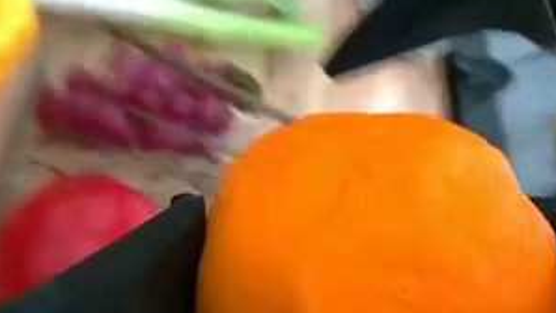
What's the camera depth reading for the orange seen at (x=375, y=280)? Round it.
8 cm

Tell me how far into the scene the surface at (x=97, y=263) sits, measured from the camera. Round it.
8 cm

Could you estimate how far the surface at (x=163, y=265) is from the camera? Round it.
8 cm

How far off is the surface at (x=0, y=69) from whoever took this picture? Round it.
28 cm

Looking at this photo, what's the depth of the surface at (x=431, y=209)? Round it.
8 cm

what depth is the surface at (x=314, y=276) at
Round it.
8 cm

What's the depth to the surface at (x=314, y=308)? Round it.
8 cm

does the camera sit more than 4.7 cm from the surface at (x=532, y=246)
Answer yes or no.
Yes

